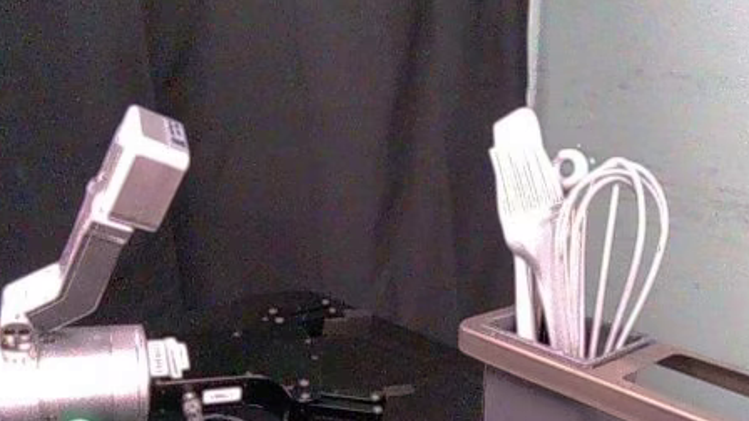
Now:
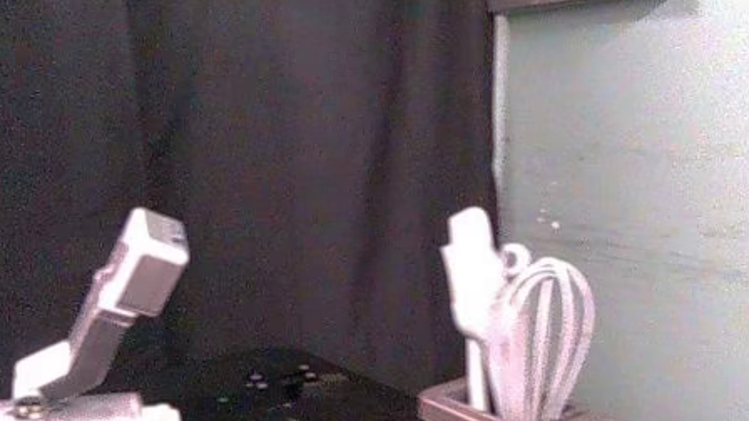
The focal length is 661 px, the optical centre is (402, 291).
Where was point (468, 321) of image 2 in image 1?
[517, 237]
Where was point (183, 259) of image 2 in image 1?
[184, 163]
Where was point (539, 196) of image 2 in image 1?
[575, 129]
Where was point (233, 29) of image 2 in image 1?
out of view
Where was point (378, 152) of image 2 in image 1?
[402, 82]
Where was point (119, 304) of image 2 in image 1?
[112, 216]
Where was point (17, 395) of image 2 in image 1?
[3, 322]
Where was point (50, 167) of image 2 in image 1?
[52, 93]
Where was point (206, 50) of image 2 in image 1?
out of view
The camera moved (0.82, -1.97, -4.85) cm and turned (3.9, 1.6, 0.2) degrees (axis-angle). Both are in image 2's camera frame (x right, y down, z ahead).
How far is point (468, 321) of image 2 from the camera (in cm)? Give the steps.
In image 1: (517, 237)
Lens distortion: small
Without the rotation = (517, 237) rotated by (-3.9, -1.6, -0.2) degrees = (498, 282)
Parallax in y = 282 − 321 = -39 px
Pixels from centre = 282 − 291 = -9 px
Depth = (focal length × move down − pixels from centre × move ahead) ÷ parallax = (661 × (-1.97) − (-9) × (-4.85)) ÷ (-39) = (-1302.17 − 43.65) ÷ (-39) = -1345.82 ÷ (-39) = 34.5 cm
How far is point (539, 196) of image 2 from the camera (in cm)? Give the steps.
In image 1: (575, 129)
Lens distortion: small
Without the rotation = (575, 129) rotated by (-3.9, -1.6, -0.2) degrees = (553, 176)
Parallax in y = 176 − 196 = -20 px
Pixels from centre = 176 − 291 = -115 px
Depth = (focal length × move down − pixels from centre × move ahead) ÷ parallax = (661 × (-1.97) − (-115) × (-4.85)) ÷ (-20) = (-1302.17 − 557.75) ÷ (-20) = -1859.92 ÷ (-20) = 93.0 cm
